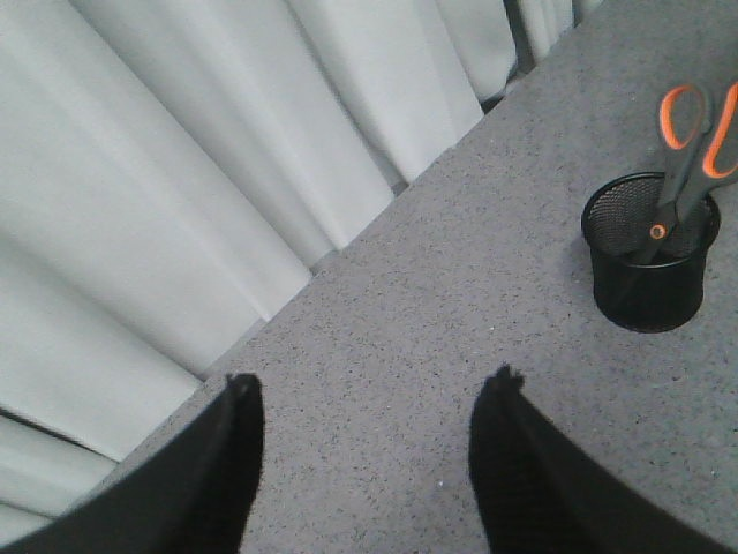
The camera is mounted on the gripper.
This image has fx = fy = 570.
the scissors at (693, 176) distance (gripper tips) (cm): 37.1
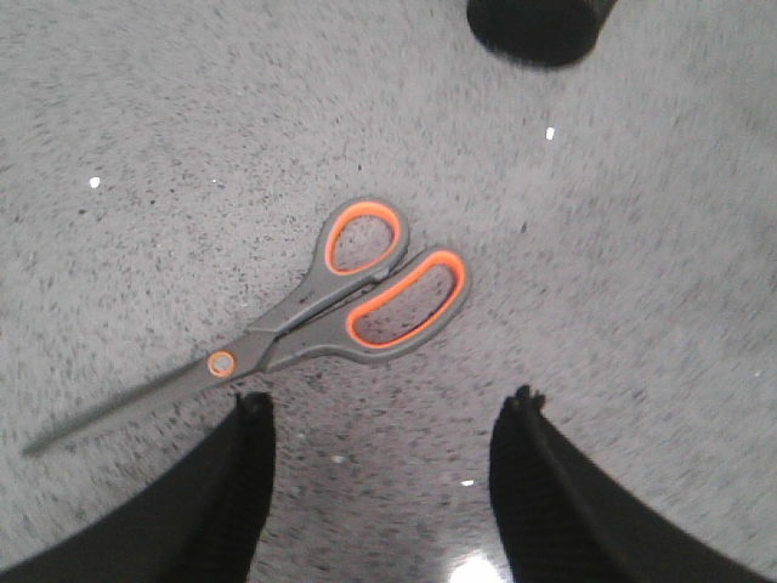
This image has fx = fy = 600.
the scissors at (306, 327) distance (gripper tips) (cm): 15.3
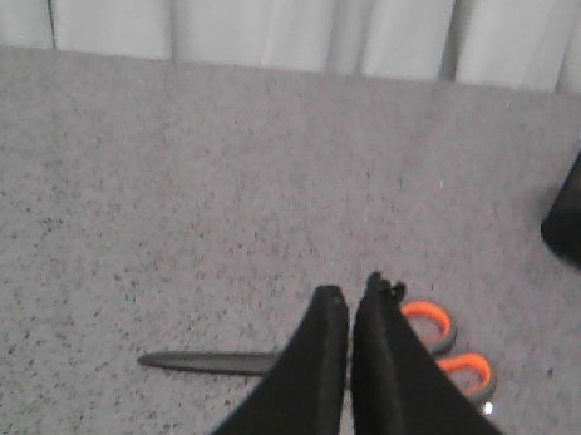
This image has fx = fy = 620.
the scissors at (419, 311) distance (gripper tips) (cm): 29.6
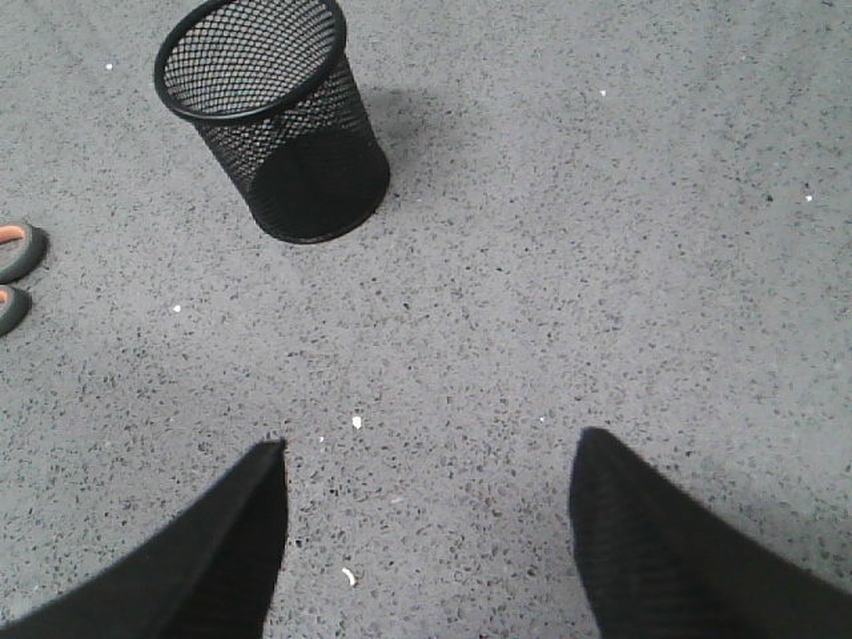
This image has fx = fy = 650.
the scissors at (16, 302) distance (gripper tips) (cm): 33.2
